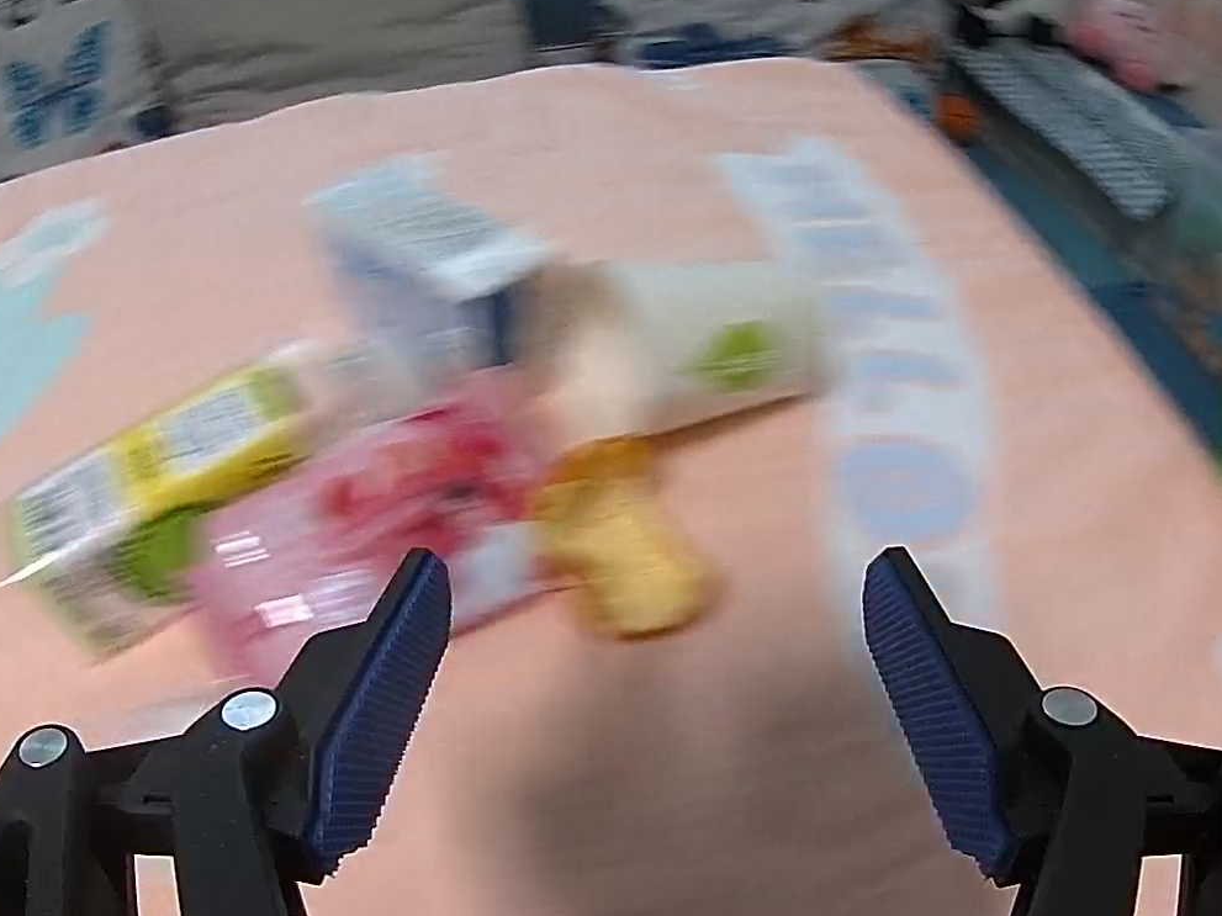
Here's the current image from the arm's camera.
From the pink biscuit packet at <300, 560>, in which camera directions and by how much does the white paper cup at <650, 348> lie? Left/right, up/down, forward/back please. right 10.2 centimeters / up 6.2 centimeters / forward 3.7 centimeters
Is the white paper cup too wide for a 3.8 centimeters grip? yes
